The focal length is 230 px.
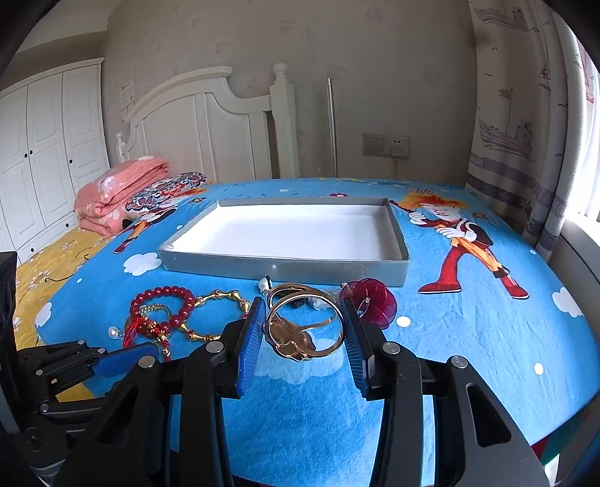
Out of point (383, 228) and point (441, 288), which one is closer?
point (441, 288)

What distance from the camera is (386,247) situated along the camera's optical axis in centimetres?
27.2

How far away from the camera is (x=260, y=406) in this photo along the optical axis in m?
0.126

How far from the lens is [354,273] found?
214 mm

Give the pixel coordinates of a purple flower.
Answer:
(372,301)

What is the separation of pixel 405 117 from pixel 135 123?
1.613 m

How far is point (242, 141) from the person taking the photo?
0.924 metres

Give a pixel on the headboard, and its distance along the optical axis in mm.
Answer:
(210, 123), 930 mm

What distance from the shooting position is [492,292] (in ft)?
0.605

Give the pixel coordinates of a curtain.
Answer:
(524,112)

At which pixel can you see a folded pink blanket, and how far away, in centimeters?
(119,190), 86.5 centimeters

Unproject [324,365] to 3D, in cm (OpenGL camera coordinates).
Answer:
(1.7, -8.6, -15.2)

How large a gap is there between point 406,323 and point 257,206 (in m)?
0.298

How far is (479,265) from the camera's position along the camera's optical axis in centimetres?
22.7

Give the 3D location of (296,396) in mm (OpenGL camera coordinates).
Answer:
(-4, -100, -132)

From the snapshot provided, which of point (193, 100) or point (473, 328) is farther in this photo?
point (193, 100)

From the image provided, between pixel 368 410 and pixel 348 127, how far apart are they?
2.873 ft

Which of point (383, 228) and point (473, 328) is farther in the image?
point (383, 228)

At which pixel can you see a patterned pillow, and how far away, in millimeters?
[164, 190], 732 millimeters

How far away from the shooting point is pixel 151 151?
117.4cm

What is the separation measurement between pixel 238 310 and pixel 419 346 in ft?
0.531

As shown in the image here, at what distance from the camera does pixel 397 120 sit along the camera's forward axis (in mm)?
693
